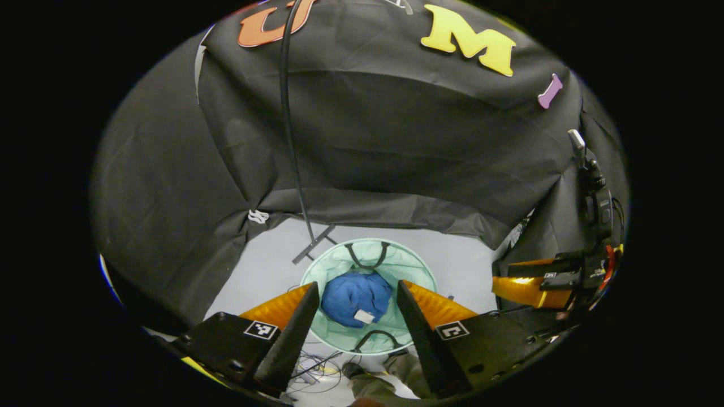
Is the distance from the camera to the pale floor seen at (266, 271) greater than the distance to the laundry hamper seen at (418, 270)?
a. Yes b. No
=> a
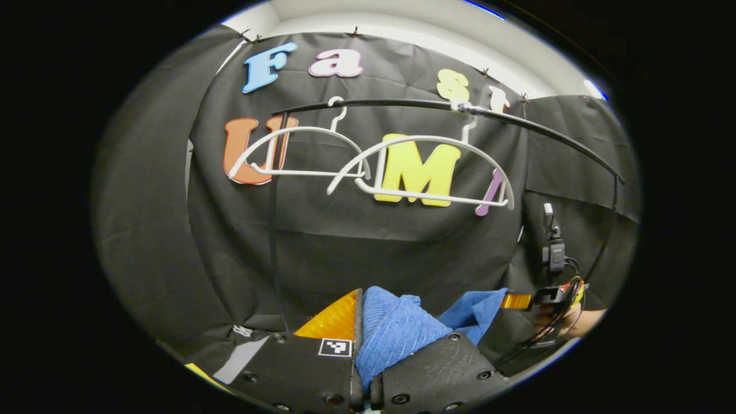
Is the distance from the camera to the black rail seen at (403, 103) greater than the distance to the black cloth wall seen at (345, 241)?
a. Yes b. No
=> b
